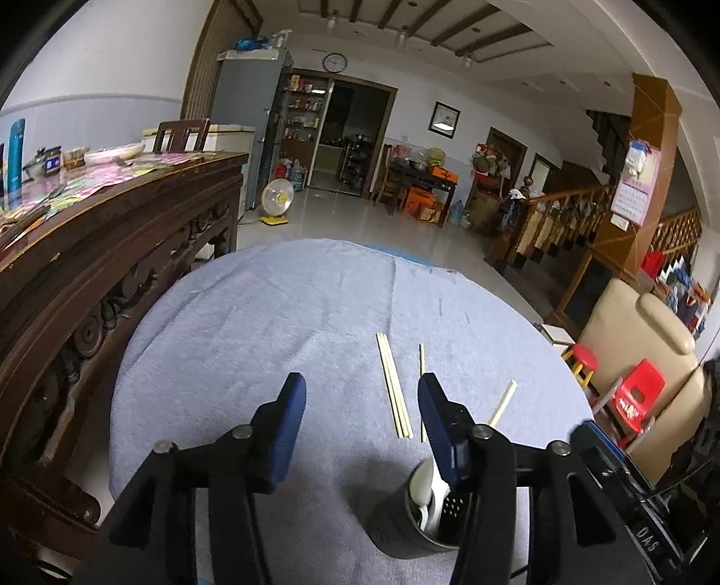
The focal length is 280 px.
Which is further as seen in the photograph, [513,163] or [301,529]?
[513,163]

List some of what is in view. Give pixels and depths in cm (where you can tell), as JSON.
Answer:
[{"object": "loose chopsticks", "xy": [393, 387], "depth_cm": 37.0}, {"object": "spoon", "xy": [422, 486]}, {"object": "beige armchair", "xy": [630, 342]}, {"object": "holder", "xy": [400, 522]}, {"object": "carved dark wooden sideboard", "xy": [112, 225]}]

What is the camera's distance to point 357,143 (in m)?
4.269

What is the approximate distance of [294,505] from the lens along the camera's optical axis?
0.693ft

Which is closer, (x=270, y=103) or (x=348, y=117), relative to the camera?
(x=270, y=103)

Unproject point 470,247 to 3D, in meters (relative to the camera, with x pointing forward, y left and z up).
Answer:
(3.830, -1.673, 0.930)

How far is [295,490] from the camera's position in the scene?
22.6cm

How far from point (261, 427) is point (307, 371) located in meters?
0.279

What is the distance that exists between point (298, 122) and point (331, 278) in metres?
4.271

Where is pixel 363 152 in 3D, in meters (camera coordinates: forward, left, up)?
(4.379, -0.082, 2.803)

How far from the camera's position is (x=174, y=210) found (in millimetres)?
384

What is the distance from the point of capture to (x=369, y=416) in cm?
32.5

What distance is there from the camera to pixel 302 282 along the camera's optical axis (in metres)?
0.529

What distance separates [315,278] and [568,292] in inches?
105.96

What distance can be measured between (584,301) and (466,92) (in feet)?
12.735

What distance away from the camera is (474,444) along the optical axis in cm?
7.1

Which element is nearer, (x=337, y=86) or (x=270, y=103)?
(x=270, y=103)

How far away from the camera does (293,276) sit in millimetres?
537
